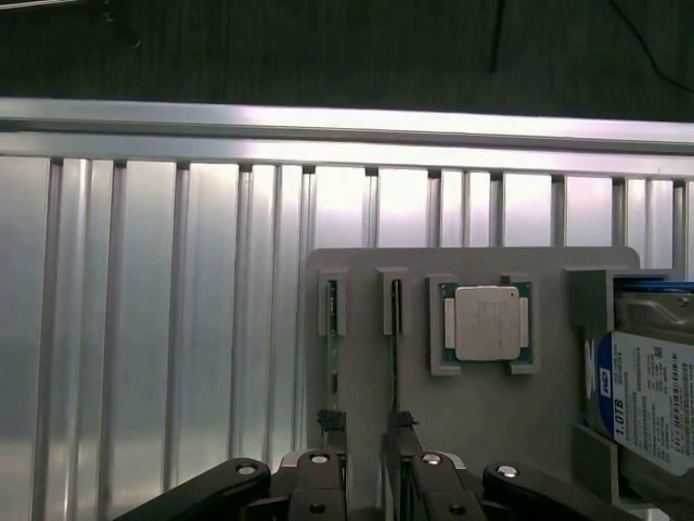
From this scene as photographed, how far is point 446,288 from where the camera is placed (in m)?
0.251

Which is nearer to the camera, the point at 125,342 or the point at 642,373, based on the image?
the point at 642,373

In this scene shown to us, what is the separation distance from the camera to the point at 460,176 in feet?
0.897

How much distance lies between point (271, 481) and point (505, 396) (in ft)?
0.641

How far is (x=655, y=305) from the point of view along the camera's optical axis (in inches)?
7.82

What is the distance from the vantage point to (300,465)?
10.5 centimetres

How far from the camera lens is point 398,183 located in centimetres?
27.1

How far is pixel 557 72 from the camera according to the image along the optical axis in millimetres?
1154

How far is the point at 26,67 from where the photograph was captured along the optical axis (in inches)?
43.20

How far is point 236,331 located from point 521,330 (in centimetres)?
17.2

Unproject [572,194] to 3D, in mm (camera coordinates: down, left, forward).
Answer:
(-46, -145, 273)

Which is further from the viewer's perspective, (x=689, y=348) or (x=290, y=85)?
(x=290, y=85)

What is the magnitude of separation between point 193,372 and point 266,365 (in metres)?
0.046

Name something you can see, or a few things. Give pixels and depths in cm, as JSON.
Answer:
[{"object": "grey holder plate", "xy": [477, 434], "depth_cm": 25.7}, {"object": "blue label", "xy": [605, 378], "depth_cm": 23.5}, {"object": "processor chip", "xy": [486, 322], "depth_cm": 24.7}]

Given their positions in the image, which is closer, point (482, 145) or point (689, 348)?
point (689, 348)

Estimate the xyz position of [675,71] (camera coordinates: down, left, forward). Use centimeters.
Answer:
(-54.0, -91.3, 117.3)

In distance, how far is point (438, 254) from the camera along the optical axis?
0.263 m

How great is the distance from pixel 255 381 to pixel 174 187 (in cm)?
13.3
